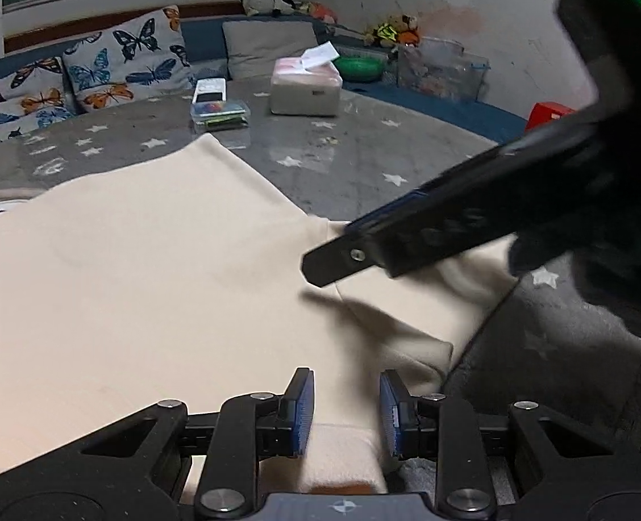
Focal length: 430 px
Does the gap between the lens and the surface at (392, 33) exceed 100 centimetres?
yes
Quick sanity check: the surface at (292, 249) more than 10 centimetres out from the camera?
yes
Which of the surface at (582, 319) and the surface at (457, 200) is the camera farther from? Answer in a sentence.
Of the pair the surface at (582, 319) and the surface at (457, 200), the one farther out is the surface at (582, 319).
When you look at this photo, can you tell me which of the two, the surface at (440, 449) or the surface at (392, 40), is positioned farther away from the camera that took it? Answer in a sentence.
Comparing the surface at (440, 449) with the surface at (392, 40), the object at greater depth is the surface at (392, 40).
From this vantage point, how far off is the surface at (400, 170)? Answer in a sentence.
Relative to the camera, the surface at (400, 170) sits at a depth of 37.7 centimetres.
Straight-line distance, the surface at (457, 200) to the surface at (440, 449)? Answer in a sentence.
Going straight from the surface at (457, 200) to the surface at (440, 449) covers 7.8 centimetres.
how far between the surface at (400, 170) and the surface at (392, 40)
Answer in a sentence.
The 3D distance between the surface at (400, 170) and the surface at (392, 40) comes to 214.6 centimetres.
